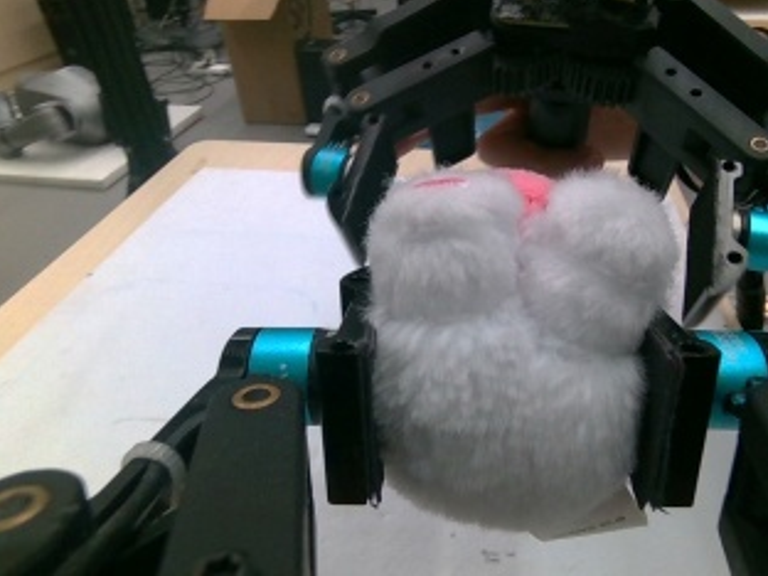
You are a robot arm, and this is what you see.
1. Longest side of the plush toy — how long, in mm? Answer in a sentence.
I'd guess 57mm.
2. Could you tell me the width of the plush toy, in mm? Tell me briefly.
Looks like 39mm.
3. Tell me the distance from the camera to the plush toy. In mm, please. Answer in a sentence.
It's 81mm away.
